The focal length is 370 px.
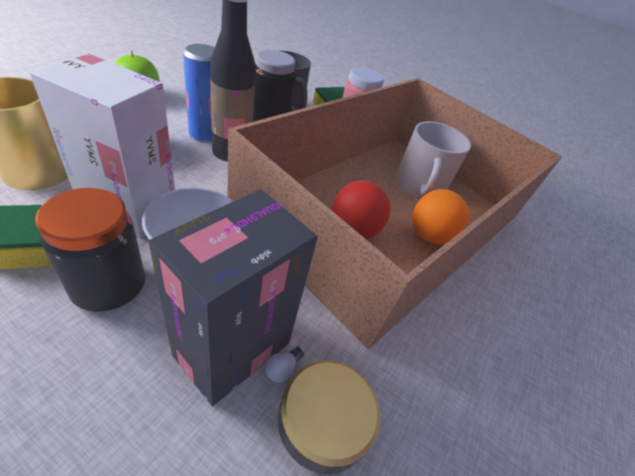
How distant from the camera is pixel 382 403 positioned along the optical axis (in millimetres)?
352

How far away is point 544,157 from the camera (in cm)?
53.4

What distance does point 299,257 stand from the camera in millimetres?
262

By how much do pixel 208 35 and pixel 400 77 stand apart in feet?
1.60

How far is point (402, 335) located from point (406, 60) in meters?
0.89

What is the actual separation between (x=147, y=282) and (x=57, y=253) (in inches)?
4.18

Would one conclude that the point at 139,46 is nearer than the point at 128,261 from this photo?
No

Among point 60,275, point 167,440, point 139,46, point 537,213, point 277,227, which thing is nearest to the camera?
point 277,227

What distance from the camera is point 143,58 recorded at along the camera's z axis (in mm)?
610

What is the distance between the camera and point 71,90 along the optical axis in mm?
322

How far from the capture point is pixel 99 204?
320 mm

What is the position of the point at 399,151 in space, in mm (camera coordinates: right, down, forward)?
(151, -159, 678)

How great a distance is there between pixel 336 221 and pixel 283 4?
1143 mm

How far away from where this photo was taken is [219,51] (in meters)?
0.46

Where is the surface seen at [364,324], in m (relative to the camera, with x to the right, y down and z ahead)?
(0.048, 0.088, 0.375)

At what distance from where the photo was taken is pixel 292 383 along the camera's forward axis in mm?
314

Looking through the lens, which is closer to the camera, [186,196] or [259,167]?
[259,167]
